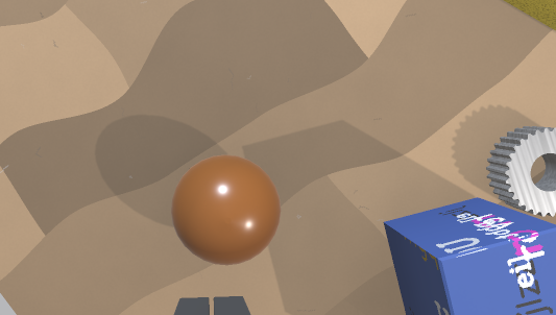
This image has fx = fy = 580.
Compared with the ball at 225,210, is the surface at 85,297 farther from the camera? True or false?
True
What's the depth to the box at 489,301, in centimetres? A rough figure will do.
19 centimeters
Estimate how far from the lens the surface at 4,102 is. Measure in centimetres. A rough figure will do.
22 centimeters
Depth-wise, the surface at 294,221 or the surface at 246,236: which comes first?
The surface at 246,236
